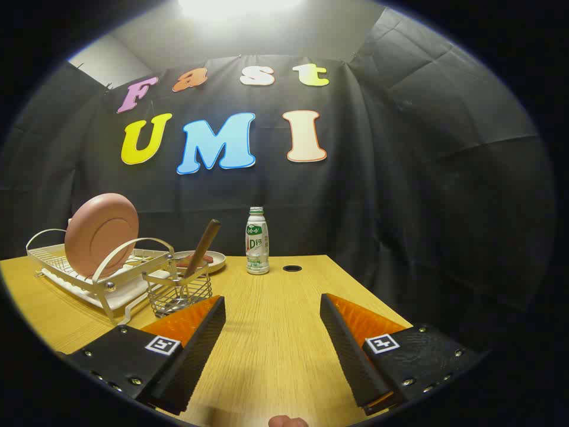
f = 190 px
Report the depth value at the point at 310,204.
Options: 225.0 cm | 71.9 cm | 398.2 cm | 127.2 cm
71.9 cm
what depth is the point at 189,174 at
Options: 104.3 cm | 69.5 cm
69.5 cm
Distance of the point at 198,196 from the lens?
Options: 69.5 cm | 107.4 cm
69.5 cm
